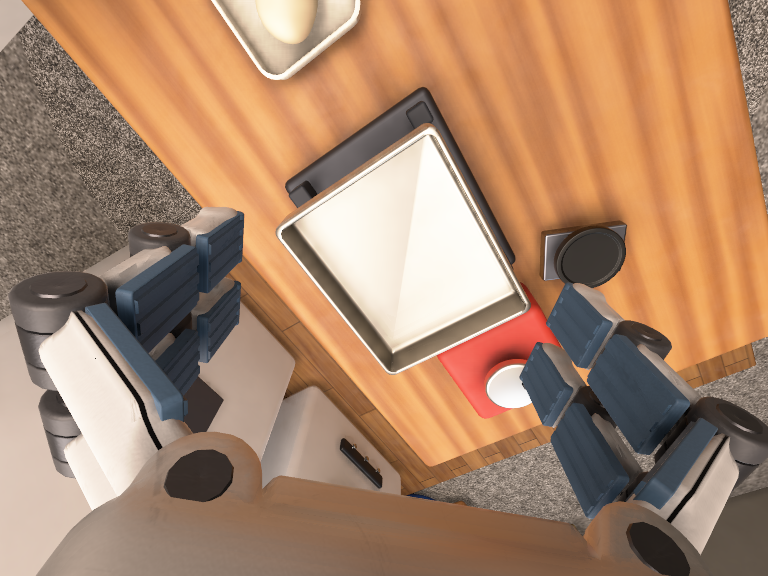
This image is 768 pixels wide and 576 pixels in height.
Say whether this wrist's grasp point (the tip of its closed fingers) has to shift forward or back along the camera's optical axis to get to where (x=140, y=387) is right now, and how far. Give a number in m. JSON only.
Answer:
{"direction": "back", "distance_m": 0.090}

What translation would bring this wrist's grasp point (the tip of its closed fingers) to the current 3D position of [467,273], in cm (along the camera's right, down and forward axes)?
(7.3, -1.9, 20.2)

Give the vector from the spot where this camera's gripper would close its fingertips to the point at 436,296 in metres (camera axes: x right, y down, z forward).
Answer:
(0.046, 0.002, 0.214)

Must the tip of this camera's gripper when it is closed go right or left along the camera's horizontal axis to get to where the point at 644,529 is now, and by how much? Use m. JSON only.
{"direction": "right", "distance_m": 0.033}

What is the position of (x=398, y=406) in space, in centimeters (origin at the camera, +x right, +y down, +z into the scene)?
(2.2, 18.1, 57.7)

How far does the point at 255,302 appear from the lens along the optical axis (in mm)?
1460

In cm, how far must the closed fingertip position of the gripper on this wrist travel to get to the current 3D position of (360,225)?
19.4

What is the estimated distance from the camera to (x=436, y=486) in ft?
6.531

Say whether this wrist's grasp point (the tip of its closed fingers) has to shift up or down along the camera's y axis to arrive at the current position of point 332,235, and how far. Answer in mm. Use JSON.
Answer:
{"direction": "up", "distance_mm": 52}

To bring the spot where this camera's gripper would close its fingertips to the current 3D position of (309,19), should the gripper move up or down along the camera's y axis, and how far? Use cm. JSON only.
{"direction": "up", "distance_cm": 23.3}

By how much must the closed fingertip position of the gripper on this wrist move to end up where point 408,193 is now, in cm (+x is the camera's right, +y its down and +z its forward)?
(1.6, -8.5, 16.9)

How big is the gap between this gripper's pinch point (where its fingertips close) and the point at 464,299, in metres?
0.227

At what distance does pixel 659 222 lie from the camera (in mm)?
433

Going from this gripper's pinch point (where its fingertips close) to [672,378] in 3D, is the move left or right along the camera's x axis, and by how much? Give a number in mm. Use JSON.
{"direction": "right", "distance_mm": 70}

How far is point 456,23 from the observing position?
35.0 centimetres

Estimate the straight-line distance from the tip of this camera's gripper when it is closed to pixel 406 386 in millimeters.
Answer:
433

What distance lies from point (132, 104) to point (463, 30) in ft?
1.110

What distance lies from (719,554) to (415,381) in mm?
2344

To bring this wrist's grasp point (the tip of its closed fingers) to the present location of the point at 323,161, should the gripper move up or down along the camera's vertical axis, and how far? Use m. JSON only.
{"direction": "up", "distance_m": 0.137}

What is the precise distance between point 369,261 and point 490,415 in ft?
0.891
